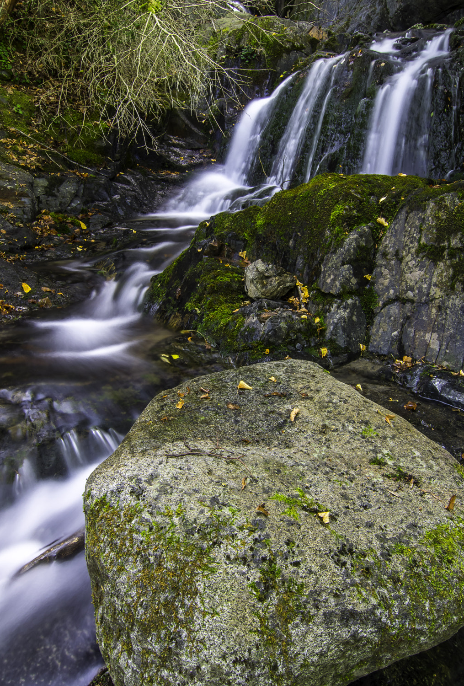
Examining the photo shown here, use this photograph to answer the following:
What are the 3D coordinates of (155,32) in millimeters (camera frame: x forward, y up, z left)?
(8337, 6275, 1553)

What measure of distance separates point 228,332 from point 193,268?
1.38 metres

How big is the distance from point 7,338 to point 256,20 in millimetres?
11222

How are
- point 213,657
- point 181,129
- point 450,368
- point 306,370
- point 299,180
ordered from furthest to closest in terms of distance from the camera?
point 181,129, point 299,180, point 450,368, point 306,370, point 213,657

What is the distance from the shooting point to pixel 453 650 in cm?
219

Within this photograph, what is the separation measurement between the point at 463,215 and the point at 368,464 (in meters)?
2.75

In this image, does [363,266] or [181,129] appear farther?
[181,129]

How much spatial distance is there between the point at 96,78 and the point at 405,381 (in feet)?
26.8

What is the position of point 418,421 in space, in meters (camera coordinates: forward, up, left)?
(3.38, -0.62, -1.48)

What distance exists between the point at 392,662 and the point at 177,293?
489 cm

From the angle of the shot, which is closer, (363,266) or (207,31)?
(363,266)

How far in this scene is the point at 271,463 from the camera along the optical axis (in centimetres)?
220

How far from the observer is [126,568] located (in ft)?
5.63

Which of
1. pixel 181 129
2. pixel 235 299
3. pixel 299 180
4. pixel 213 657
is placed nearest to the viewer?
pixel 213 657

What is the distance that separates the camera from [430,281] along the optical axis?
392 cm

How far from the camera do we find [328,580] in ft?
5.49

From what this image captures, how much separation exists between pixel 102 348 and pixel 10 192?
444cm

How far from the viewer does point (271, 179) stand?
956 cm

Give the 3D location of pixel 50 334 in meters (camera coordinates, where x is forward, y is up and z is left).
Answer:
(5.39, 0.12, 2.34)

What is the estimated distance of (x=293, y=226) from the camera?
500 cm

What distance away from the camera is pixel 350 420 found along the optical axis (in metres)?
2.59

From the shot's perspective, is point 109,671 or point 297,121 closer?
point 109,671

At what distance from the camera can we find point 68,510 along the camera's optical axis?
3.20m
